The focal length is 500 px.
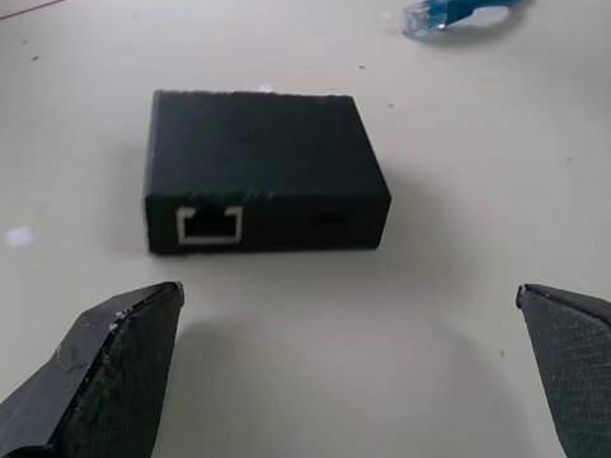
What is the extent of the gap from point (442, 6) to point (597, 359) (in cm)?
18.6

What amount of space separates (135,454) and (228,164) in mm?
67

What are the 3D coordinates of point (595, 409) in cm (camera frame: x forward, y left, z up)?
(7.3, -4.4, -2.7)

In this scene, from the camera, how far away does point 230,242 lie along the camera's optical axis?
0.120 m

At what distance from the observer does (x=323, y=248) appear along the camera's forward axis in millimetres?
126

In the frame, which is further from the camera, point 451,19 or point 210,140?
point 451,19

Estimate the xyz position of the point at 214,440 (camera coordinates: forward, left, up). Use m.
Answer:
(0.090, 0.017, -0.039)

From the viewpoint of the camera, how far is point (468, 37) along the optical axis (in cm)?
22.6

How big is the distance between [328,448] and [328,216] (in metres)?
0.052

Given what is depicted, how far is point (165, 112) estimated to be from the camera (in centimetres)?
13.0

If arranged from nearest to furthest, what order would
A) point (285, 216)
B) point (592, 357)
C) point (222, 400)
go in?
point (592, 357) → point (222, 400) → point (285, 216)

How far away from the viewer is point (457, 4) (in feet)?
0.727

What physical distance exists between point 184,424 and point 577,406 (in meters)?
0.068

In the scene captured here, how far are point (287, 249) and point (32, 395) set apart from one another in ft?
0.236

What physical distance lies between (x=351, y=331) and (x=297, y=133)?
0.053 meters

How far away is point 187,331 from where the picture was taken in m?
0.107

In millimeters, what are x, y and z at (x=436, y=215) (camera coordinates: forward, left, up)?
(142, -37, 4)

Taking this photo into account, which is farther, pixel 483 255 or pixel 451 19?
pixel 451 19

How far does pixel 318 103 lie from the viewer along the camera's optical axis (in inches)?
5.62

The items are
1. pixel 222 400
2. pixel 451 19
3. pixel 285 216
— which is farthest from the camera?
pixel 451 19

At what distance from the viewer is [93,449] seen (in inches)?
2.41

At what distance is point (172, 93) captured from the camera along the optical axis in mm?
137

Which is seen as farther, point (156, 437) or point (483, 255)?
point (483, 255)
